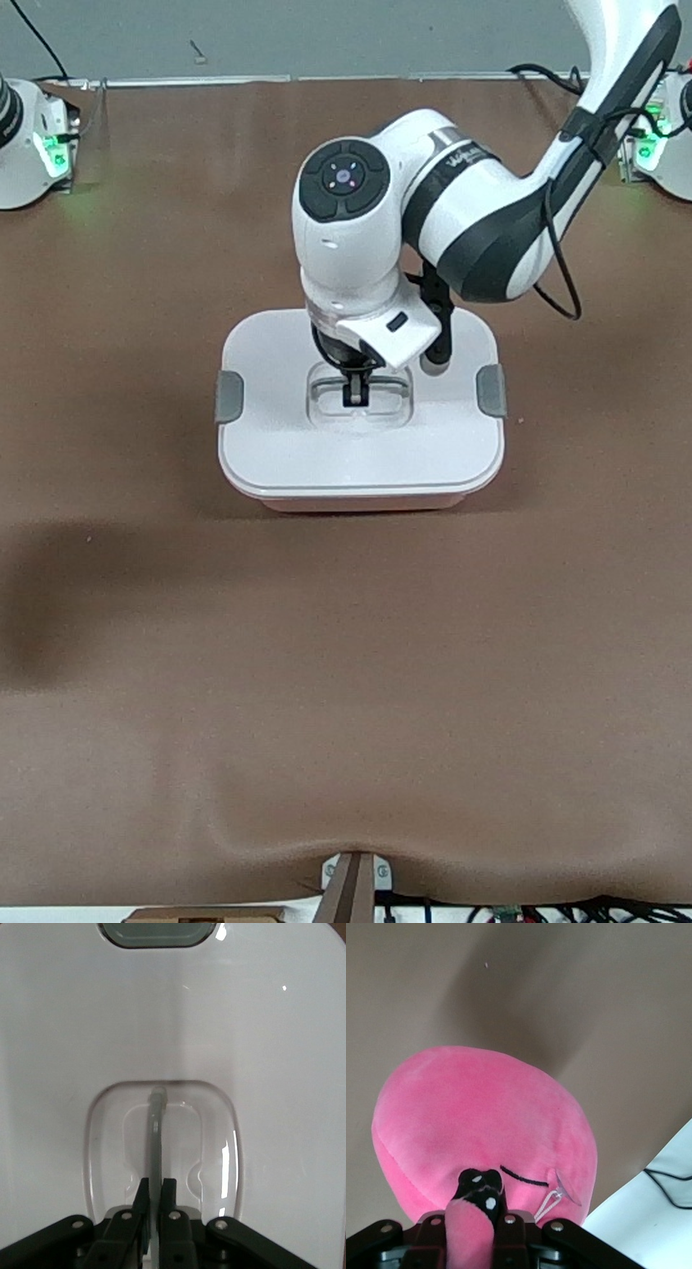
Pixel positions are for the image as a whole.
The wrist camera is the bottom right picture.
### Need the farther of the toy seen at (483, 1125) and the surface at (465, 1004) from the camera.
The surface at (465, 1004).

### Please estimate how far the surface at (507, 1205) lies from the toy seen at (483, 1125). [centimetres] No need to be exact.
6 cm.

### Is the surface at (562, 1098) in front of the surface at (507, 1205), as seen from the camera?
No.

### What depth does the camera see the surface at (446, 1135) at (centimetres)? No need to be exact.
19 cm.

